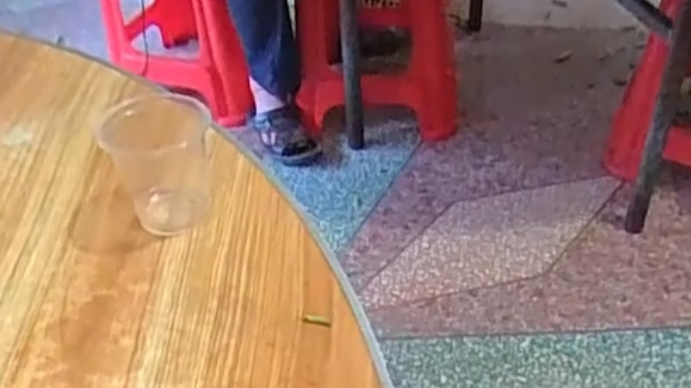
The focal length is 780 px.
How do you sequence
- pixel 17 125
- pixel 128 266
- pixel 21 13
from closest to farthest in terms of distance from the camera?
pixel 128 266 → pixel 17 125 → pixel 21 13

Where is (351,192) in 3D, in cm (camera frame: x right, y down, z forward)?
(1.4, 0.2, 163.0)

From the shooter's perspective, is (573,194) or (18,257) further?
(573,194)

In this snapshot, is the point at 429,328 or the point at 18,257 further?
the point at 429,328

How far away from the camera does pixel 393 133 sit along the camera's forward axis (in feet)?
5.804

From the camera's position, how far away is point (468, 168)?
5.443ft

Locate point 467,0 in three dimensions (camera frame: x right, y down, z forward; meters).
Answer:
(0.298, -0.459, 1.941)

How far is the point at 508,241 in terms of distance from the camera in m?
1.486

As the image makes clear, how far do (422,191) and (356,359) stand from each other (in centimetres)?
124.8

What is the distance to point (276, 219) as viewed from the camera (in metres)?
0.491

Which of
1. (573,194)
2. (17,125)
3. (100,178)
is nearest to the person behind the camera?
(100,178)

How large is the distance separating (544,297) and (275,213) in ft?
3.244

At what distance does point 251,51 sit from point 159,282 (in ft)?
4.164

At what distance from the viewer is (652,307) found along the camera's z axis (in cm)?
134.1

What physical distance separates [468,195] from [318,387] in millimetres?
1261

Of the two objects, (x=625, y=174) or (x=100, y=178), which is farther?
(x=625, y=174)

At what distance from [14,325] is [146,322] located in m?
0.071

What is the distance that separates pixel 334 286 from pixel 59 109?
27.4cm

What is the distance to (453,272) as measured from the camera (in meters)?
1.433

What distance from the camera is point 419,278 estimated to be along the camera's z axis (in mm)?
1425

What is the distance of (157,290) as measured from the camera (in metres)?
0.444

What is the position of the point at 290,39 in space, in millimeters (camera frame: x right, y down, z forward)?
(-111, -316, 1697)

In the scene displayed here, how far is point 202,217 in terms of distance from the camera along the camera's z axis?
19.27 inches
